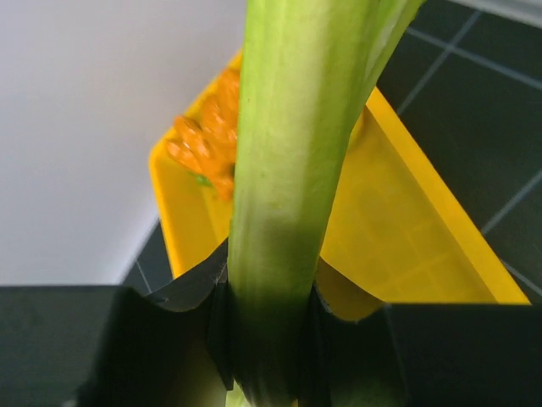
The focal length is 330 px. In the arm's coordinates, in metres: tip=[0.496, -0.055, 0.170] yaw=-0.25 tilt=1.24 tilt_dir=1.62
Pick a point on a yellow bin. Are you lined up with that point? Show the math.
Yellow bin: at (401, 237)
Spot straight below the gripper: (389, 262)
Gap right in the picture ≈ 0.012 m
Gap up in the picture ≈ 0.018 m
Picture right, in the arm's axes = (cos(yaw), sin(yaw)) = (cos(-0.25), sin(-0.25)) = (0.969, -0.247)
Picture up, in the arm's axes = (-sin(yaw), cos(yaw)) = (0.247, 0.969)
Move = gap right * picture right + gap up * picture up = 0.012 * (0.969, -0.247) + 0.018 * (0.247, 0.969) = (0.016, 0.014) m
Target = tip + move = (0.496, -0.055) + (0.016, 0.014) = (0.512, -0.041) m
Distance to move = sqrt(0.016^2 + 0.014^2) = 0.021 m
Lined up (within 0.02 m)? 0.021 >= 0.02, so no
